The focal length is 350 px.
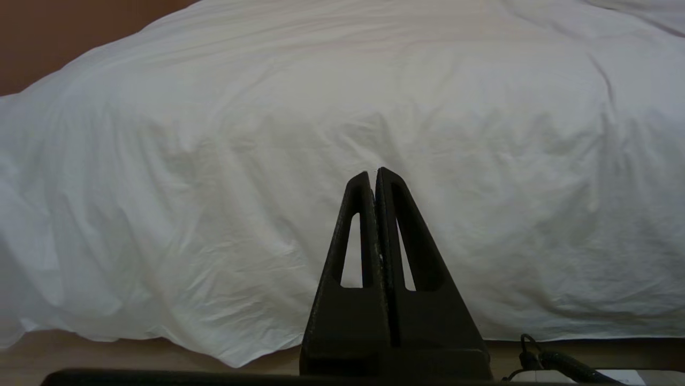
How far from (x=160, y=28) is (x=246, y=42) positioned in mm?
249

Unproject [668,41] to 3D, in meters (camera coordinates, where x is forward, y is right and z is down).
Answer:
(0.554, 0.517, -0.248)

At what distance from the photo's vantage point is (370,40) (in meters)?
0.65

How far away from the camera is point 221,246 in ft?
1.75

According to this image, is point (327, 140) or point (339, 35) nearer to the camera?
point (327, 140)

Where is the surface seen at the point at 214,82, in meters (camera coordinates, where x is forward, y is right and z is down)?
(0.548, -0.202, -0.181)

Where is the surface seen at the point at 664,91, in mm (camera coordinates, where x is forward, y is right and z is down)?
(476, 441, -144)

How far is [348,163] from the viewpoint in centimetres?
50.3

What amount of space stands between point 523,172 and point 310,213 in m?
0.31

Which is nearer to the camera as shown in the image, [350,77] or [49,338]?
[350,77]

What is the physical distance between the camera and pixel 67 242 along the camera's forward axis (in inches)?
21.57

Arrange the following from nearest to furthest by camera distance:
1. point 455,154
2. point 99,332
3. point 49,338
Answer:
point 455,154, point 99,332, point 49,338

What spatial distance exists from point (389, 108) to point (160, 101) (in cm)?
34.6

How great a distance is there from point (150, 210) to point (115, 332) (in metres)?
0.29

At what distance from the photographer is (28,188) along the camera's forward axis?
56.2 cm

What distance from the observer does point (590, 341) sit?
623 millimetres

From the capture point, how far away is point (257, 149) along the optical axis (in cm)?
50.7

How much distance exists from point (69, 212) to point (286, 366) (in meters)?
0.49

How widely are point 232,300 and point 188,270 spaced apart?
8.4cm

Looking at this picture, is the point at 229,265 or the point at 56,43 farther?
the point at 56,43

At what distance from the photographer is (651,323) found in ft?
1.89

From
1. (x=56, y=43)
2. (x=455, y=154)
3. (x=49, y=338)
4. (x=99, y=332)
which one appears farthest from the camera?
(x=56, y=43)

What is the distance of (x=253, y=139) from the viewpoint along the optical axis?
506 millimetres
